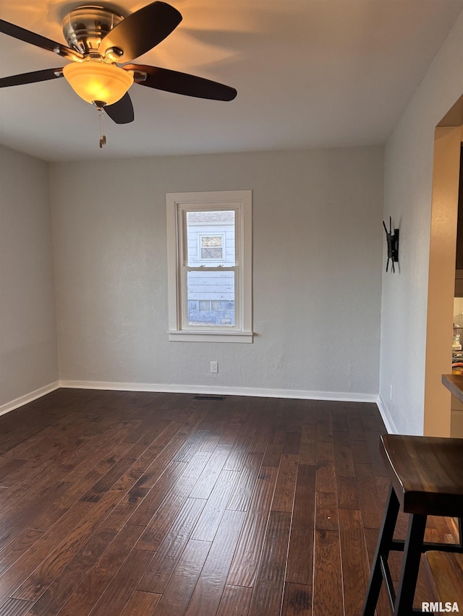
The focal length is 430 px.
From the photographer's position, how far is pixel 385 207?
13.8ft

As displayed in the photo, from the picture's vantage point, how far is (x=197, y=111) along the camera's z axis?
3.19m

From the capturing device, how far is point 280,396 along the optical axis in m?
4.61

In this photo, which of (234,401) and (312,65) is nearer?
(312,65)

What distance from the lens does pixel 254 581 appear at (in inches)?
76.0

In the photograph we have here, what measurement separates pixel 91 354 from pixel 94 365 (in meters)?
0.13

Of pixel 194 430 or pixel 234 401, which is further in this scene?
pixel 234 401

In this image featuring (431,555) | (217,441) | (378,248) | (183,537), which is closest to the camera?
(431,555)

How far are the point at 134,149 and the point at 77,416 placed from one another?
8.65 ft

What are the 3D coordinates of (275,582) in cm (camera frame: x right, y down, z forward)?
(20, 122, 193)

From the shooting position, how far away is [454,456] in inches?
51.3

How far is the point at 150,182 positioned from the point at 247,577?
12.6ft

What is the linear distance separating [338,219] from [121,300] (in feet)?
8.18

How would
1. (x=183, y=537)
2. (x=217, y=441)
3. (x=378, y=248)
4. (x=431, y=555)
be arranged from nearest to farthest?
(x=431, y=555), (x=183, y=537), (x=217, y=441), (x=378, y=248)

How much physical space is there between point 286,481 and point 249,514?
1.51 feet

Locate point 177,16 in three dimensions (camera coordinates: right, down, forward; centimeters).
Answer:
(-18, -100, 148)

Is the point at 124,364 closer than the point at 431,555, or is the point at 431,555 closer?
the point at 431,555

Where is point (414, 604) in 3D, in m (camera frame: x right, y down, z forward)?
(0.76, 1.24, 1.81)

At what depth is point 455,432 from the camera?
2668 millimetres

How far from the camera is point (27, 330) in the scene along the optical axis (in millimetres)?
4512

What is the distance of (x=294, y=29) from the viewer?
2.07m

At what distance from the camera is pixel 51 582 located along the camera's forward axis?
1936 mm

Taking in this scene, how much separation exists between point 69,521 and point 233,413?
1962mm
